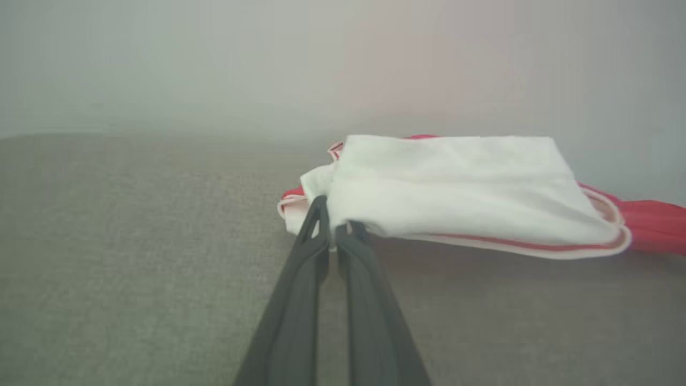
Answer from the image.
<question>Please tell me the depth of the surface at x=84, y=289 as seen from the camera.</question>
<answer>The surface at x=84, y=289 lies at roughly 14.7 cm from the camera.</answer>
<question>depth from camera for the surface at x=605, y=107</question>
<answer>The camera depth at the surface at x=605, y=107 is 36.5 cm.</answer>
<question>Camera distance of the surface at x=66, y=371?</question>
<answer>The camera sees the surface at x=66, y=371 at a depth of 11.7 cm.</answer>
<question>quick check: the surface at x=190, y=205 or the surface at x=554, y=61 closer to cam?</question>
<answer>In the depth comparison of the surface at x=190, y=205 and the surface at x=554, y=61, the closer one is the surface at x=190, y=205.</answer>
